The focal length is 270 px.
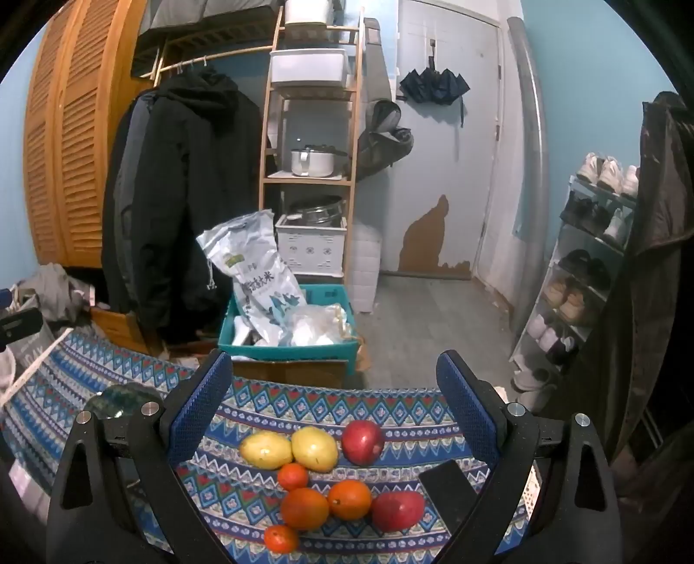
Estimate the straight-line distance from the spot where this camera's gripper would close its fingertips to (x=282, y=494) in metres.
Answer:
0.34

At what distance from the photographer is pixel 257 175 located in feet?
2.77

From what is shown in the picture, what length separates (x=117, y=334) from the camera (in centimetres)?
84.9

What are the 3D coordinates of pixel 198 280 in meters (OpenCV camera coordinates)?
(-0.406, 0.000, 0.725)

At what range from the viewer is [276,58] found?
1.874 feet

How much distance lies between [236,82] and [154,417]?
1.26 metres

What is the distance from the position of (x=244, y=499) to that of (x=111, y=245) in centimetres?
77.0

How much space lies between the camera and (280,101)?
895mm

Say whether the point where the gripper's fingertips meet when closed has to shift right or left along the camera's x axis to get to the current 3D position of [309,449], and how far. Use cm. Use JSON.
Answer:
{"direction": "left", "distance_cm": 3.8}

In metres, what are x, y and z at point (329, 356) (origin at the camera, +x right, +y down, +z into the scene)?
(-0.014, 0.185, 0.639)

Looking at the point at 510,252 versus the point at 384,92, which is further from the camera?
the point at 510,252

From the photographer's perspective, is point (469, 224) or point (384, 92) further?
point (469, 224)

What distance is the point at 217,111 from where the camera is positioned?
2.120 ft

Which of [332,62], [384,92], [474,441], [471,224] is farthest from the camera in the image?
[471,224]

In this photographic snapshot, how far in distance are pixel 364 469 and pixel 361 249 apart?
97.1cm

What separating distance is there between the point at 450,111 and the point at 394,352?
142.3cm

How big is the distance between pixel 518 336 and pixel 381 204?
3.379 feet

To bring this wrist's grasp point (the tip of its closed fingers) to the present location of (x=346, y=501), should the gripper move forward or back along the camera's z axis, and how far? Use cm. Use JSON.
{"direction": "forward", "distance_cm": 13.2}

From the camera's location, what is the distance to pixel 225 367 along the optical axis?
0.10m

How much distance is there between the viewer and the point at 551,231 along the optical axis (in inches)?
40.42

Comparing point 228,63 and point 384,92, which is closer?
point 384,92

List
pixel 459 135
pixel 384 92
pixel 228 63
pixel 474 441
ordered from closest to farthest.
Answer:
pixel 474 441
pixel 384 92
pixel 228 63
pixel 459 135

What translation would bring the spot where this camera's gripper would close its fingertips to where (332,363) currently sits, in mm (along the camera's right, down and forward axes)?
(-9, 170, 521)

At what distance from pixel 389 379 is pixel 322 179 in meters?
0.77

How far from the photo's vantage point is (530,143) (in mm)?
1042

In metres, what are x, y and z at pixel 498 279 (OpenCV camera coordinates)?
(1.092, -0.011, 1.556)

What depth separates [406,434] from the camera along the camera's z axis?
40.2 centimetres
